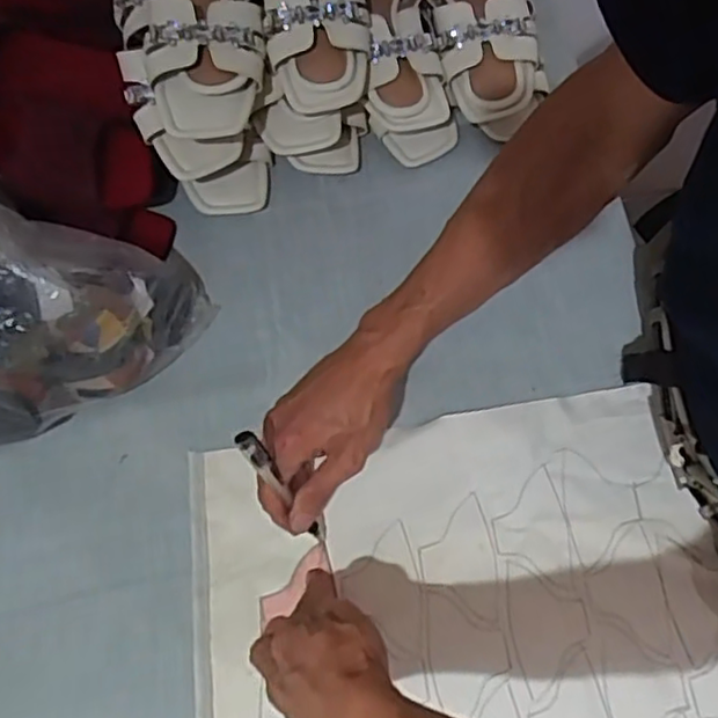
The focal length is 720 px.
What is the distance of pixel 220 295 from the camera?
676 millimetres

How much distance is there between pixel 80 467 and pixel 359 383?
0.866 ft

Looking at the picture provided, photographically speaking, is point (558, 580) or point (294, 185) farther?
point (294, 185)

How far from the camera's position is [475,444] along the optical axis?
25.00 inches

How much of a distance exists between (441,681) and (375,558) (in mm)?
97

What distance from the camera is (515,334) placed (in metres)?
0.66

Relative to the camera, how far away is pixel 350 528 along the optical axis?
24.48 inches

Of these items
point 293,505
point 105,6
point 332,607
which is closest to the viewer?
point 332,607

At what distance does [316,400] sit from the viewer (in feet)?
1.77

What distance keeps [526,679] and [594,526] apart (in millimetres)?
123

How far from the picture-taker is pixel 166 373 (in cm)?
66.4

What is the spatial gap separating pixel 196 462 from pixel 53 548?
0.12 m

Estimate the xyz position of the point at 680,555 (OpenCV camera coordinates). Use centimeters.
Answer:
(26.1, 15.3, 60.5)

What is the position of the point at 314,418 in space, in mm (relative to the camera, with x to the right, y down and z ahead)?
(-29, 38, 538)

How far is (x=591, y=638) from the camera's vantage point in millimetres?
596

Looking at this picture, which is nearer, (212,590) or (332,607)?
(332,607)

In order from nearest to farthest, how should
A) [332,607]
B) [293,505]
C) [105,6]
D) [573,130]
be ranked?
[573,130]
[332,607]
[293,505]
[105,6]

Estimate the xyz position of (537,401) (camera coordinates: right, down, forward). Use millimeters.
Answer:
(158, 33, 638)

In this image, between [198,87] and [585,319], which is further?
[585,319]

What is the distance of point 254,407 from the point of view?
653 millimetres

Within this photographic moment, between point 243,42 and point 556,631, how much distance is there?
0.54 meters

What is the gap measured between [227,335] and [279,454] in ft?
0.56

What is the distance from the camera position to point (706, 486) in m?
0.52
